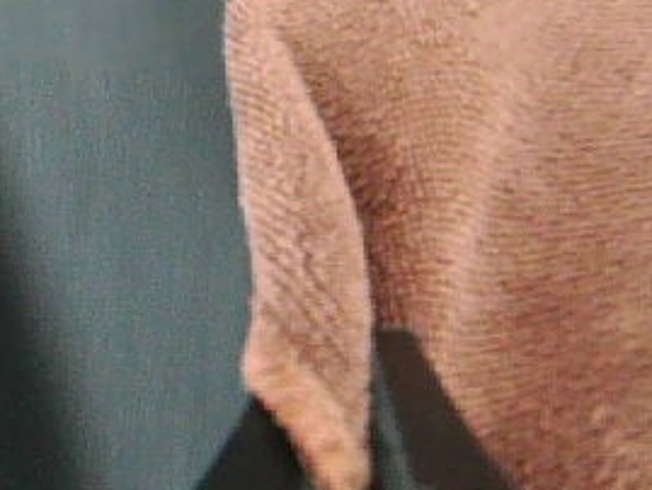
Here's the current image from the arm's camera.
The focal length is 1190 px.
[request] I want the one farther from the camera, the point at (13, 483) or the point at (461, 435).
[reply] the point at (13, 483)
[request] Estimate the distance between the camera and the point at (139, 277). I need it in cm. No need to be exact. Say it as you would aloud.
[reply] twenty-seven centimetres
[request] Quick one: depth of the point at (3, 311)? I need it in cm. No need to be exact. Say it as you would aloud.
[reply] twenty-eight centimetres
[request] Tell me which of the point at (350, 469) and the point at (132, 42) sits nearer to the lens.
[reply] the point at (350, 469)
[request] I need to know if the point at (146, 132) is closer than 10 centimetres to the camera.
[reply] nope
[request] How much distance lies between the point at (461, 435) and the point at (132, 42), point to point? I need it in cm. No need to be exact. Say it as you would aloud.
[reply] eighteen centimetres
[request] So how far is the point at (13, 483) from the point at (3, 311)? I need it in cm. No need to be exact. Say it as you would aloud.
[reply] four centimetres
